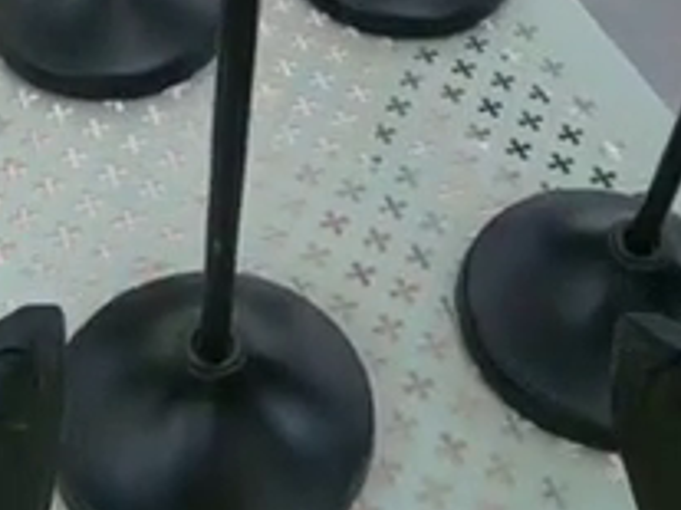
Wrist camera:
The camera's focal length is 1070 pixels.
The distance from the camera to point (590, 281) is twenty-four centimetres.
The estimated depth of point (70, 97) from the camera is twenty-seven centimetres.
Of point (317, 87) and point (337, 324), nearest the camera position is point (337, 324).
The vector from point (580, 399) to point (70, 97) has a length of fifteen centimetres.
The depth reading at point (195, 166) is twenty-seven centimetres.
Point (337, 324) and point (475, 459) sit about four centimetres from each other.
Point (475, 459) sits twenty-three centimetres from the camera.
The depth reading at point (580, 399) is twenty-three centimetres.
